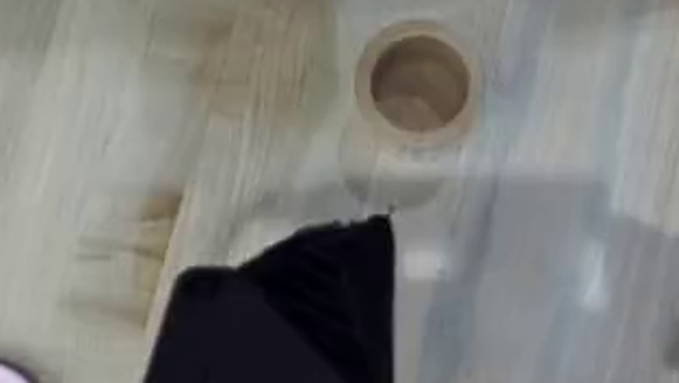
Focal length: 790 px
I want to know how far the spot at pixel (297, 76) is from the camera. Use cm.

approximately 40.9 centimeters

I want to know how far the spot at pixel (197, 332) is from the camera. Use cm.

approximately 12.7 centimeters

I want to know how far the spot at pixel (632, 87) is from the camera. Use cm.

approximately 39.3 centimeters

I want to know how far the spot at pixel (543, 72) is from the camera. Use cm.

approximately 39.8 centimeters

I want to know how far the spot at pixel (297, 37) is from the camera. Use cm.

approximately 41.1 centimeters

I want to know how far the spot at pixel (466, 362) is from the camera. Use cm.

approximately 38.8 centimeters

